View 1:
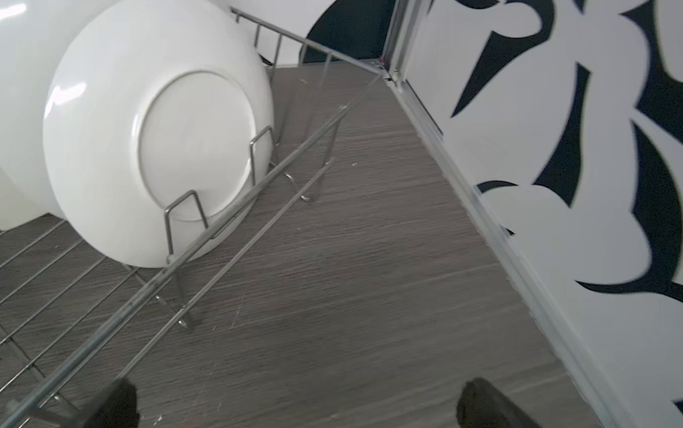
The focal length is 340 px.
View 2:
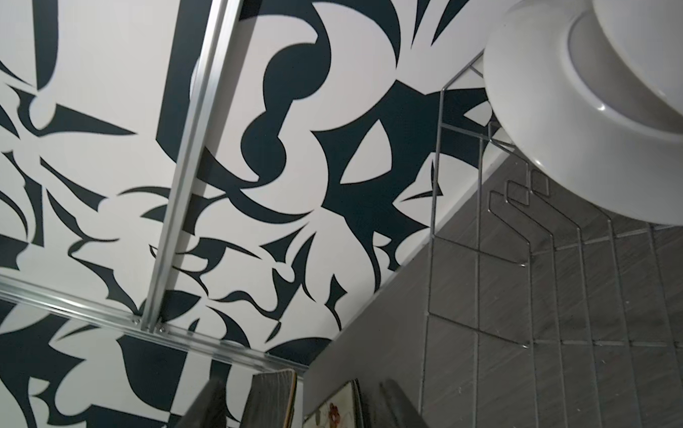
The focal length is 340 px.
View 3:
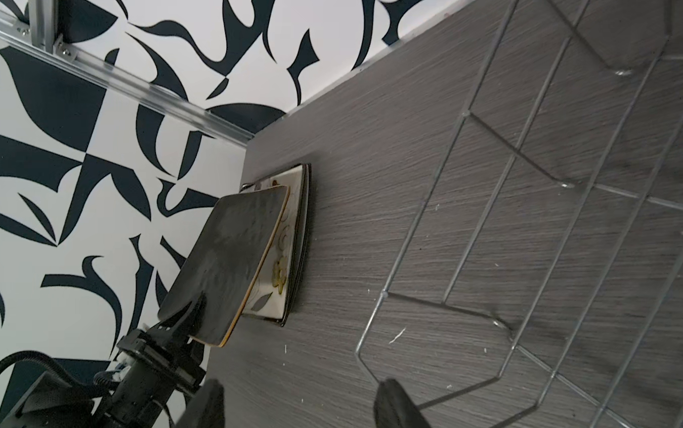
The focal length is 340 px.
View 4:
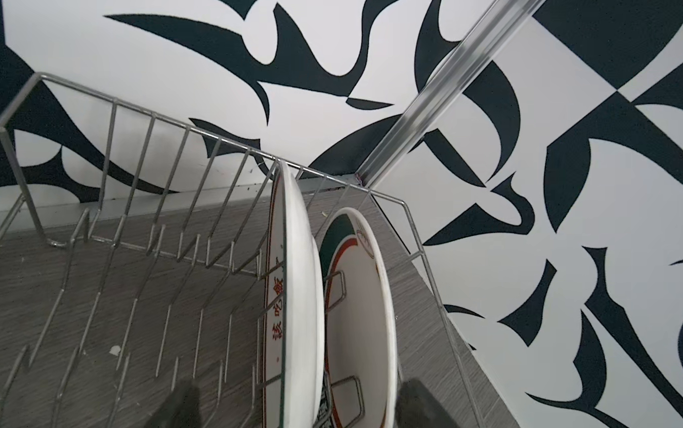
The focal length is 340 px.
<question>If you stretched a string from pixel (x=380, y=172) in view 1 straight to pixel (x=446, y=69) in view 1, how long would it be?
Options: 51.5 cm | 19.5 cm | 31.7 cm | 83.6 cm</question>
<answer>19.5 cm</answer>
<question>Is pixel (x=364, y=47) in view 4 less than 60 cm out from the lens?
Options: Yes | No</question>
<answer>Yes</answer>
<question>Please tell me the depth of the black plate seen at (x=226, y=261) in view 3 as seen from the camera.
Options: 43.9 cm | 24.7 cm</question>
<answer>43.9 cm</answer>
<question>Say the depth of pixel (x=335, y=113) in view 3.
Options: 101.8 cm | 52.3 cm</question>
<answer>52.3 cm</answer>
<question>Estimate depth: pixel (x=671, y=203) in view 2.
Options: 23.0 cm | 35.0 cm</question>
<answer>23.0 cm</answer>
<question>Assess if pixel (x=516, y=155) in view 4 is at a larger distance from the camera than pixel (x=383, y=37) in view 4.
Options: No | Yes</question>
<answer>Yes</answer>
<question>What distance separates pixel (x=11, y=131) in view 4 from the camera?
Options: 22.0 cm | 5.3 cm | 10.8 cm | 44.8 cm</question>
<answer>22.0 cm</answer>
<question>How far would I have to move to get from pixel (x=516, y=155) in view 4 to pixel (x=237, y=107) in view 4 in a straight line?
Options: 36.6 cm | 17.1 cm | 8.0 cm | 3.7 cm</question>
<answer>36.6 cm</answer>
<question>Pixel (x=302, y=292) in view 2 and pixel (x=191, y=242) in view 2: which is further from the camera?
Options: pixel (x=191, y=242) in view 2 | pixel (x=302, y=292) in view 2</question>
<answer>pixel (x=302, y=292) in view 2</answer>
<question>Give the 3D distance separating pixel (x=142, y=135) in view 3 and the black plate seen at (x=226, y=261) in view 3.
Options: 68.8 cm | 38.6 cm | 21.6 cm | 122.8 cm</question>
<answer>38.6 cm</answer>
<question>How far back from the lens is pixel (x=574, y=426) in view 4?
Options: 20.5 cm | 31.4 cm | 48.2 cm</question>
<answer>48.2 cm</answer>
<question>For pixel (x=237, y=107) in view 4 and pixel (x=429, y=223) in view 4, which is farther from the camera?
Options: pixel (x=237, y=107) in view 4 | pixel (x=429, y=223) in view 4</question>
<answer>pixel (x=429, y=223) in view 4</answer>
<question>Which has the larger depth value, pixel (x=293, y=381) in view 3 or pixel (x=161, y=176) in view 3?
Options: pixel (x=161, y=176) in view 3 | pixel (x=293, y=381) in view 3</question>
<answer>pixel (x=161, y=176) in view 3</answer>
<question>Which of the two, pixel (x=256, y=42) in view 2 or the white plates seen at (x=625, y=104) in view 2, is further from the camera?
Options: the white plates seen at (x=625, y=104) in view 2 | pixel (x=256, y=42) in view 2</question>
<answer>pixel (x=256, y=42) in view 2</answer>
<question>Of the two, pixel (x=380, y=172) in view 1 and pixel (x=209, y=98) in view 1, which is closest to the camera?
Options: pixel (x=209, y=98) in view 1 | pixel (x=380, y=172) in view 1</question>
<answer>pixel (x=209, y=98) in view 1</answer>
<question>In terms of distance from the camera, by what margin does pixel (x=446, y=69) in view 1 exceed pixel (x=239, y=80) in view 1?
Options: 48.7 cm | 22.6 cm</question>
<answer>22.6 cm</answer>
